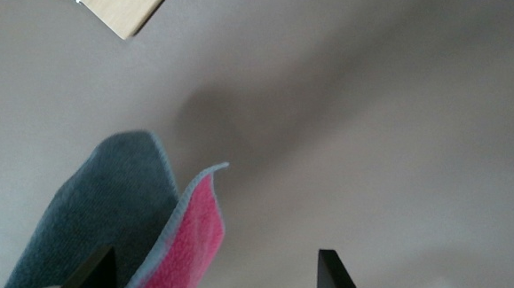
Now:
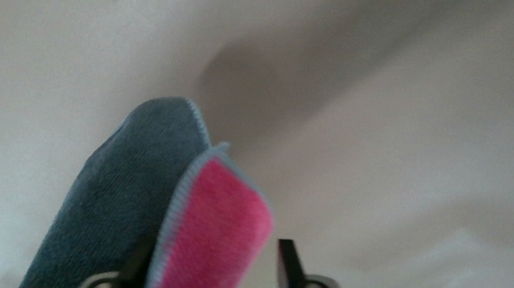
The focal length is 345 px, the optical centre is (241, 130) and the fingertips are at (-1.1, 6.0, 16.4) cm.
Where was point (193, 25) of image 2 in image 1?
[194, 71]
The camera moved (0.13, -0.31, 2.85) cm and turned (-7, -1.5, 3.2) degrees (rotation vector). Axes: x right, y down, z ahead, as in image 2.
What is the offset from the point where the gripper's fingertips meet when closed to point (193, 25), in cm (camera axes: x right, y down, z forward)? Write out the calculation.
Same point in image 1: (194, 71)
Lens distortion: small
Without the rotation = (194, 71) rotated by (7, 1.5, -3.2) degrees = (197, 29)
Shift in x = 197 - 193 = 4 px, too small to triangulate
Estimated depth: about 36.6 cm
Right of the camera: about -5.1 cm
Down from the camera: about -11.3 cm
Offset = (right, down, depth) - fingertips = (-5.1, -11.3, 36.6) - (-1.1, 6.0, 16.4) = (-4.0, -17.3, 20.2) cm
Would closing now pinch that exact spot? no
